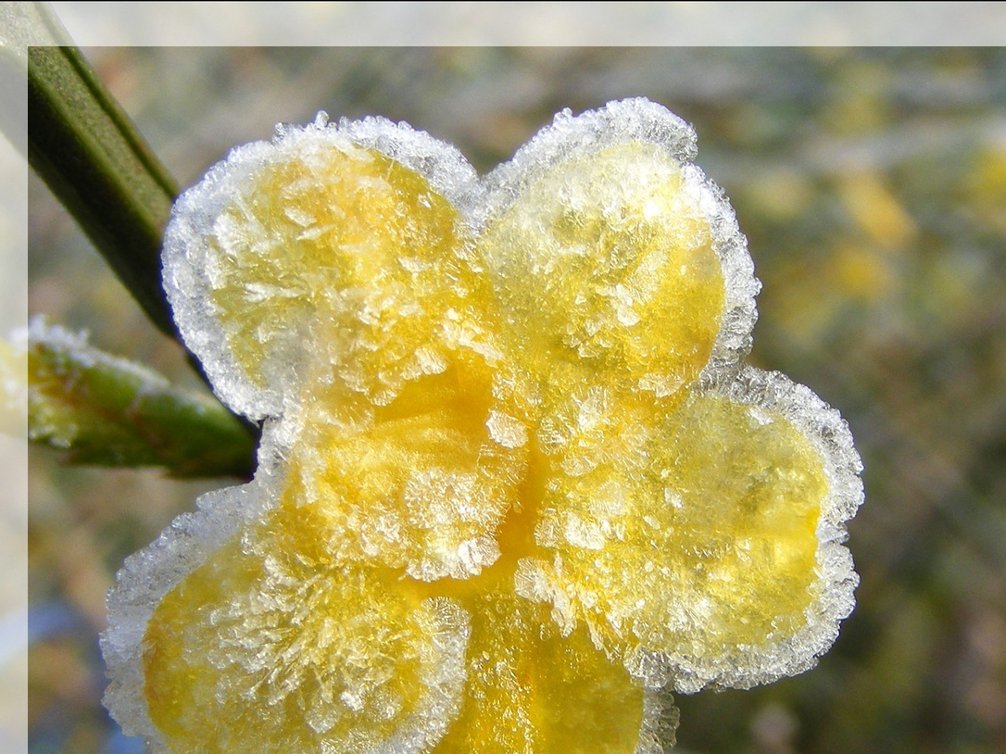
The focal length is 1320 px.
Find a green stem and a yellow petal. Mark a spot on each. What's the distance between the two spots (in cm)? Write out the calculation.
Green stem: pixel (101, 170), depth ≈ 4.1 cm
Yellow petal: pixel (356, 345), depth ≈ 3.6 cm
Offset in the image plane ≈ 1.0 cm
Depth offset = 4.1 − 3.6 = 0.5 cm
Distance = √(offset in the image plane² + depth offset²) = √(1.0² + 0.5²) = 1.1 cm
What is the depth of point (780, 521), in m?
0.037
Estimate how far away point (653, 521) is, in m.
0.037
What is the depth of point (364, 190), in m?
0.036
